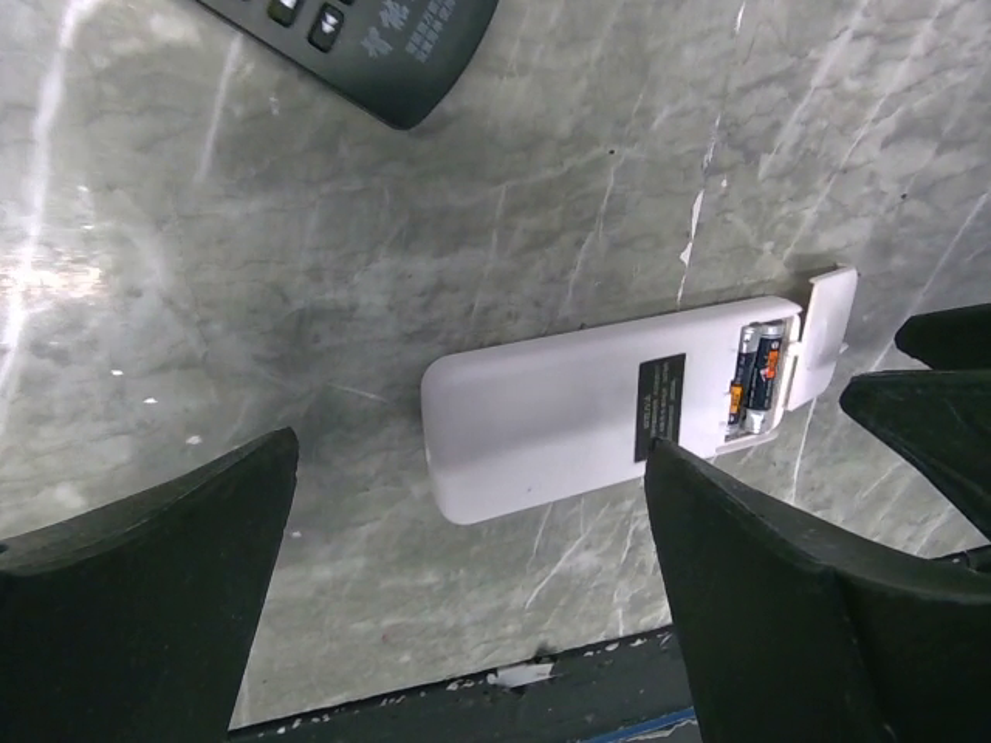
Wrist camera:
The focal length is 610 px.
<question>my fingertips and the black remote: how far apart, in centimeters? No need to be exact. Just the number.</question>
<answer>9</answer>
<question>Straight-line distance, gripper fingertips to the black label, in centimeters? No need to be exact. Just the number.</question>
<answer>7</answer>
